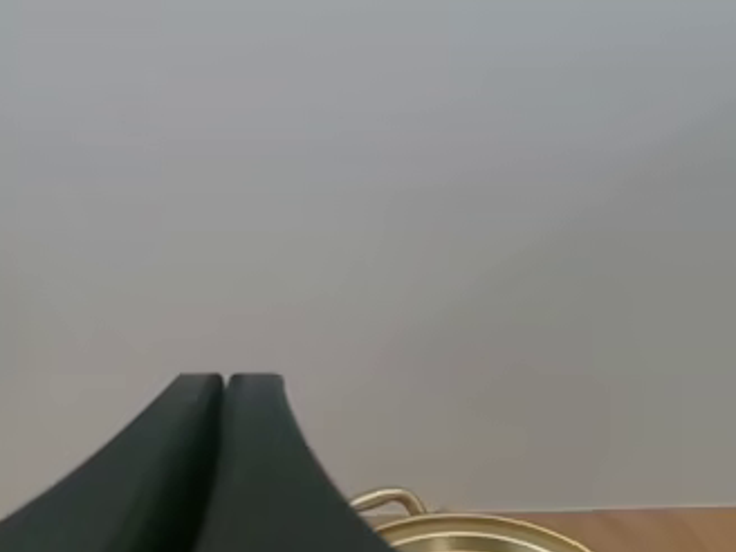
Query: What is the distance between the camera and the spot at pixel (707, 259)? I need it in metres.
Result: 0.570
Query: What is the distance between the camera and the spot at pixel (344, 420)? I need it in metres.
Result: 0.594
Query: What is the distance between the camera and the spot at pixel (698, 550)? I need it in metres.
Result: 0.604
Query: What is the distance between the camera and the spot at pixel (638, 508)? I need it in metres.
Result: 0.638
